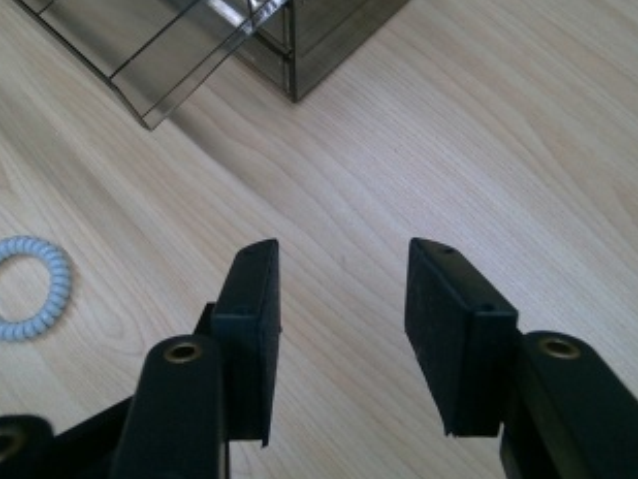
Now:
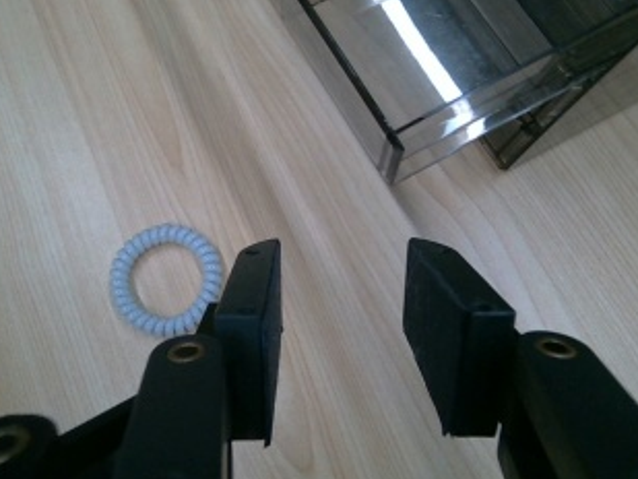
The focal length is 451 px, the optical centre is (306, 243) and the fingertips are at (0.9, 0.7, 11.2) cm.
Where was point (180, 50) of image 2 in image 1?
out of view
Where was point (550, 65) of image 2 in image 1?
out of view
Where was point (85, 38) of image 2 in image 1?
out of view
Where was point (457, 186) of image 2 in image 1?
[259, 127]
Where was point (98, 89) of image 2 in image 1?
out of view
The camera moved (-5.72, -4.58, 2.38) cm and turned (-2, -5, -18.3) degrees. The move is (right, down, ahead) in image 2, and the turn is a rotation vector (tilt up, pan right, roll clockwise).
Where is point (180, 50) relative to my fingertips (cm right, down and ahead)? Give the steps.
Same point in image 1: out of view, so can't triangulate
Depth ≈ 24.5 cm
Right of the camera = (x - centre x) · depth / focal length = (180 - 306) · 24.5 / 451 = -6.8 cm
Down from the camera = (y - centre y) · depth / focal length = (50 - 243) · 24.5 / 451 = -10.5 cm
Offset = (right, down, depth) - fingertips = (-6.8, -10.5, 24.5) - (0.9, 0.7, 11.2) = (-7.7, -11.2, 13.3) cm
If I closed now, would that point be between the fingertips? no
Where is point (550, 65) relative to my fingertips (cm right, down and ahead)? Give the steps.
Same point in image 1: out of view, so can't triangulate
Depth ≈ 14.2 cm
Right of the camera ≈ 7.8 cm
Down from the camera ≈ -5.7 cm
Offset = (right, down, depth) - fingertips = (7.8, -5.7, 14.2) - (0.9, 0.7, 11.2) = (6.9, -6.4, 3.0) cm
If I closed now, would that point be between the fingertips? no
